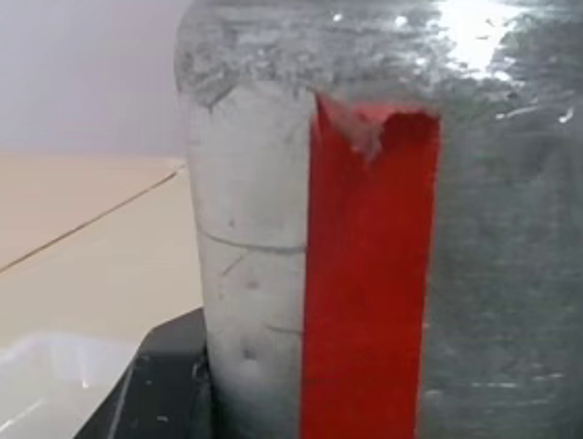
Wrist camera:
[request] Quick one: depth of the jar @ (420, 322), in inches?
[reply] 2.4
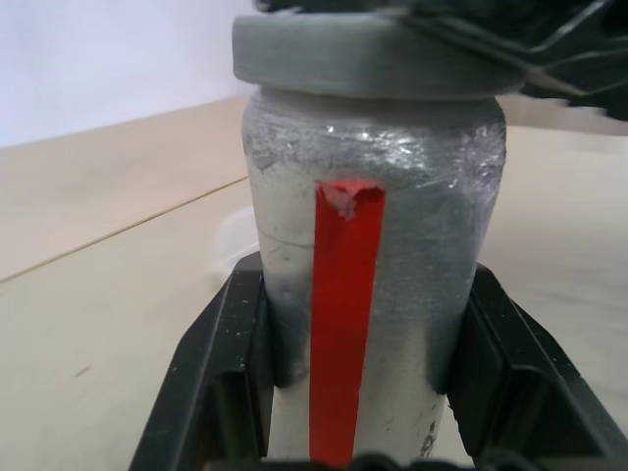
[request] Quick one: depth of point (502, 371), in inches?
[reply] 2.4
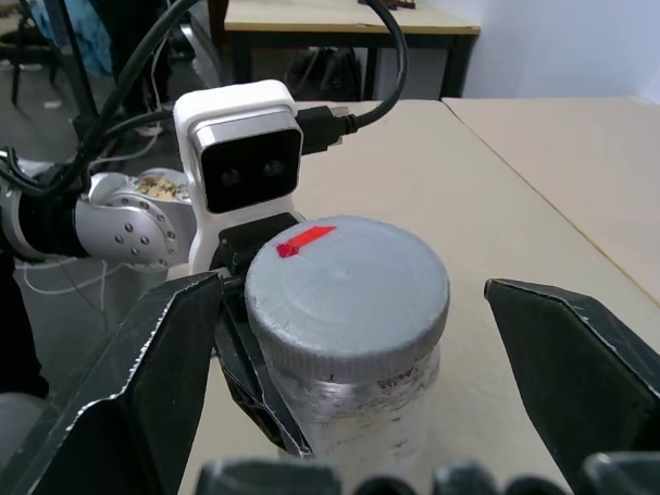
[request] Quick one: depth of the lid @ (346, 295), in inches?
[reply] 4.1
